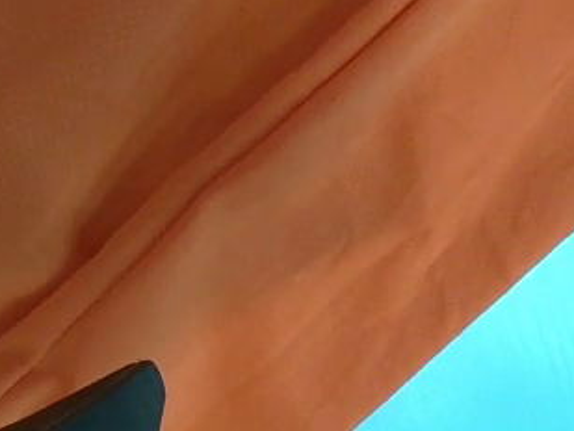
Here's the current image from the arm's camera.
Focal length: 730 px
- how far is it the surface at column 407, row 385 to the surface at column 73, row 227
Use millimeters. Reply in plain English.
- Best guess: 129 millimetres.
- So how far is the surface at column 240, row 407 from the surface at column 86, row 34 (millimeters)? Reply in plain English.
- Just about 117 millimetres.
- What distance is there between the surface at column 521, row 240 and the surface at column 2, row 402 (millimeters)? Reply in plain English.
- roughly 154 millimetres
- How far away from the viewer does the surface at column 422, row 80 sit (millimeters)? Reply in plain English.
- 182 millimetres from the camera.
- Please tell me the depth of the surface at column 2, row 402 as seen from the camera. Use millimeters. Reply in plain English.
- Estimated at 195 millimetres.
